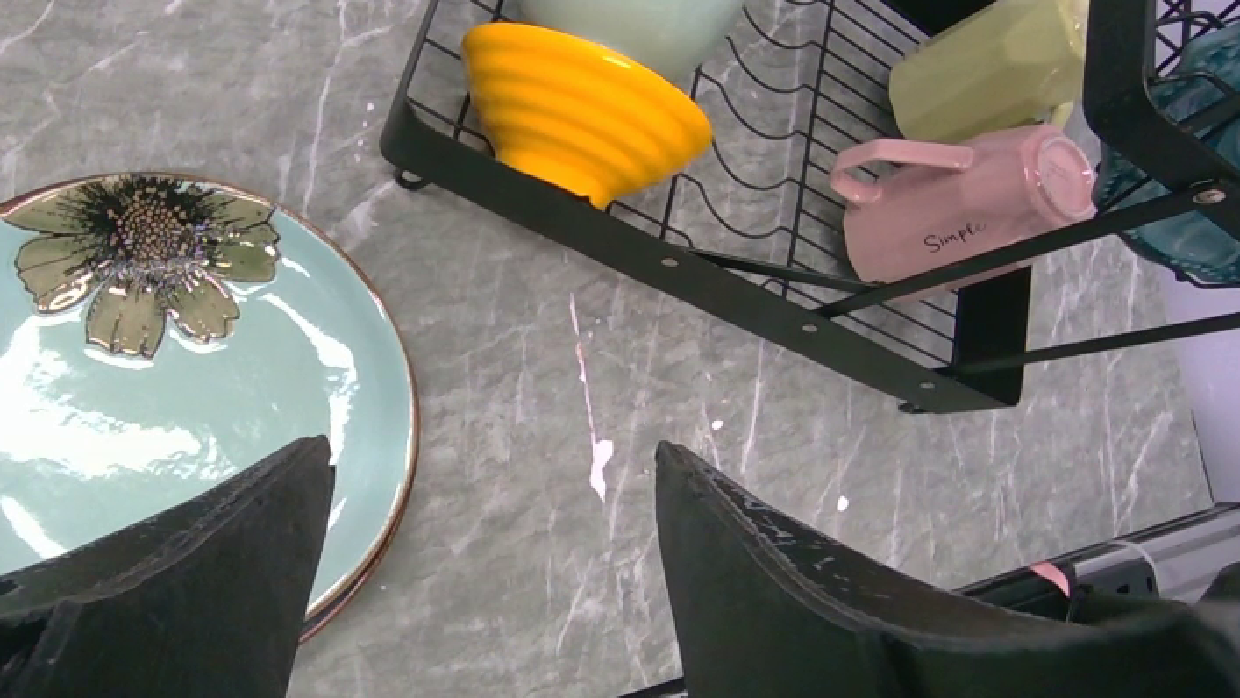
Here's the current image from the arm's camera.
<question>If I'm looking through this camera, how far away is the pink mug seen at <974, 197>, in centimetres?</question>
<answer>Approximately 40.6 cm</answer>
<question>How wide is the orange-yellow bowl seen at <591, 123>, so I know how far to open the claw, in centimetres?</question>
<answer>Approximately 6.2 cm</answer>
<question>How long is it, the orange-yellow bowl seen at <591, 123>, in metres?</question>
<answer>Approximately 0.109 m</answer>
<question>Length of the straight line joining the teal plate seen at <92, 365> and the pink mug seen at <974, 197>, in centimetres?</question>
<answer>Approximately 44.1 cm</answer>
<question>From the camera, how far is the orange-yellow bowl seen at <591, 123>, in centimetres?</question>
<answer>Approximately 32.0 cm</answer>
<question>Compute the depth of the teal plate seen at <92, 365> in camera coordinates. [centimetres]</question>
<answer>Approximately 30.5 cm</answer>
